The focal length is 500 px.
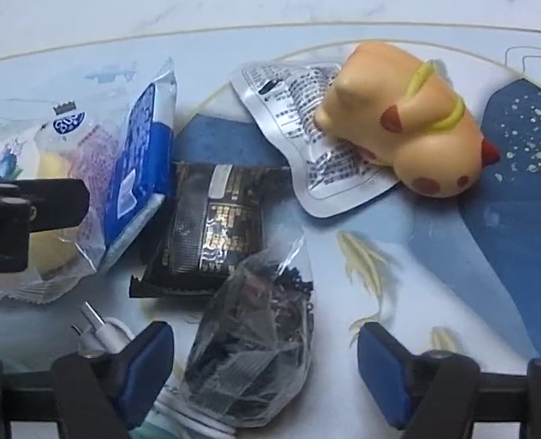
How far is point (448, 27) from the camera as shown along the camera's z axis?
29.1 centimetres

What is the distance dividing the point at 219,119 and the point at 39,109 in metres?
0.120

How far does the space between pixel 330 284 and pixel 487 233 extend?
7.3 centimetres

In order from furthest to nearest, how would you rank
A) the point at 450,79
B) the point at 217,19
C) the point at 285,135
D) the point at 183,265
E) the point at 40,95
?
the point at 217,19
the point at 40,95
the point at 450,79
the point at 285,135
the point at 183,265

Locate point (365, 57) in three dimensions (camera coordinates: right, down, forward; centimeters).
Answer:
(3.7, -6.3, 18.6)

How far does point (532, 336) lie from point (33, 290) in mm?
200

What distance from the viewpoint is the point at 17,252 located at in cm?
11.7

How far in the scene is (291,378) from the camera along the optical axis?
0.434ft

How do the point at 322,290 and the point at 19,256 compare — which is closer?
the point at 19,256

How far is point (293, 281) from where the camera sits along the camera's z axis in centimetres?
14.3

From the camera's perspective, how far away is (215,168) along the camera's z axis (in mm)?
196

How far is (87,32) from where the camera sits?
327mm

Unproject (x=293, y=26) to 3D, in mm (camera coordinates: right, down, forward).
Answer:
(15, -124, 302)

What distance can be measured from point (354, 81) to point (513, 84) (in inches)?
5.25

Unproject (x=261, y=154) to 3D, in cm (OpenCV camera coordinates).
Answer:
(-0.5, -3.2, 23.9)

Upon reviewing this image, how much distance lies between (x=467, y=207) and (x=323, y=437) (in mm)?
118

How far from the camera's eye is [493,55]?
0.271 meters

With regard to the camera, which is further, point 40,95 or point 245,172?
point 40,95

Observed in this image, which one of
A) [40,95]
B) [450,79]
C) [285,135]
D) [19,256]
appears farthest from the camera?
[40,95]

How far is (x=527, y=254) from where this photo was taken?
0.194 metres

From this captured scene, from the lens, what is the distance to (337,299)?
0.627 ft

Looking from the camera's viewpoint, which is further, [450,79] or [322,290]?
[450,79]

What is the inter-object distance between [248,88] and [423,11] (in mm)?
144
